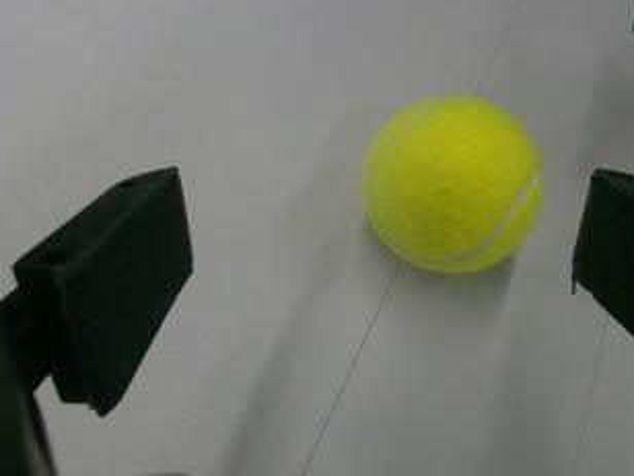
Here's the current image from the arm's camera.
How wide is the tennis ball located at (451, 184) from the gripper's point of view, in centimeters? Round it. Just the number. 6
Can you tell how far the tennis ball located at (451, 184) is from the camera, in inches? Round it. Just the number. 6
